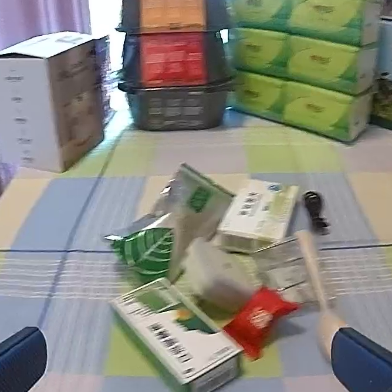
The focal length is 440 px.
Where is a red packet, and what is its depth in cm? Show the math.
Position in the image: (261, 319)
Opposite edges: (242, 306), (272, 331)
Size in the image = √((272 - 242)² + (331 - 306)²) = 39 px
True size ≈ 3.4 cm
Depth = focal length × true size / size in the image = 440 × 3.4 / 39 = 38.4 cm
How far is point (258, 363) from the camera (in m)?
0.356
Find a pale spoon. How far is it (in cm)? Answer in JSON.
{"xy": [322, 286], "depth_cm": 40.2}
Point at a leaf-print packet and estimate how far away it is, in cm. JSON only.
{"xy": [149, 252], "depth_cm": 44.3}
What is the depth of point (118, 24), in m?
0.674
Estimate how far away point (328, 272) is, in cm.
45.4
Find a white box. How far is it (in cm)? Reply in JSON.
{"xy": [258, 213], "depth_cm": 50.1}
